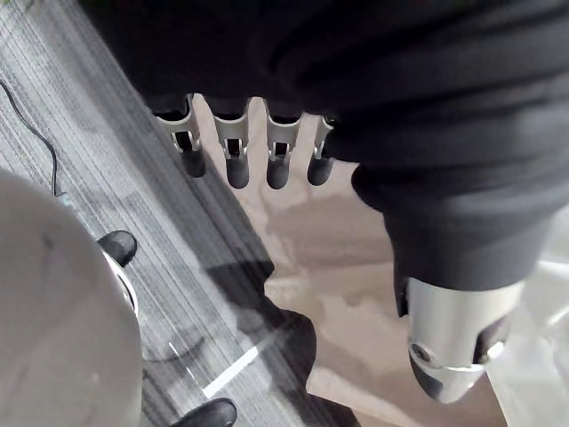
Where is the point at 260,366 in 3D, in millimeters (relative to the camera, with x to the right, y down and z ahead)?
(-73, 331, 618)

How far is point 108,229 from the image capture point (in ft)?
1.781

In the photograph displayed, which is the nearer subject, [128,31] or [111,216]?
[128,31]

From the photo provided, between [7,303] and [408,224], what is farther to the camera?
[7,303]

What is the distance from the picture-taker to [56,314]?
0.176 m

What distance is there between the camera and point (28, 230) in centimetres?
17.3

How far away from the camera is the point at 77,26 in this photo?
576 millimetres

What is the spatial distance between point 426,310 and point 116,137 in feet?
2.216

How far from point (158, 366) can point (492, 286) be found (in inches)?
25.18

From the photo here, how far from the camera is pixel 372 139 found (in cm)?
5.8

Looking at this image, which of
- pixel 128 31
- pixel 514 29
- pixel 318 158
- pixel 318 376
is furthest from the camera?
pixel 318 376

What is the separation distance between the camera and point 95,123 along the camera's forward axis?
562 mm

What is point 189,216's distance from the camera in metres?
0.606

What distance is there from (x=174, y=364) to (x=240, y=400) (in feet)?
0.547

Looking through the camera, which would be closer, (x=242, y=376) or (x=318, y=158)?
(x=318, y=158)

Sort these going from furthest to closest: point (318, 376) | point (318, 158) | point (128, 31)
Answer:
point (318, 376) → point (318, 158) → point (128, 31)

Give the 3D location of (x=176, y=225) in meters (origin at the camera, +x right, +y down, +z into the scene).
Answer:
(-0.255, 0.008, 0.593)

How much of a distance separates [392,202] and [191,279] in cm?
59.3

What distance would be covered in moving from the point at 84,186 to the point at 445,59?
665 millimetres

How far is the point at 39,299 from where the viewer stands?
16.8cm

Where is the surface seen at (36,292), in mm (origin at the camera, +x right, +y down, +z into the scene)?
(-160, 44, 168)

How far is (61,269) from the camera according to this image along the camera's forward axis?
7.31 inches
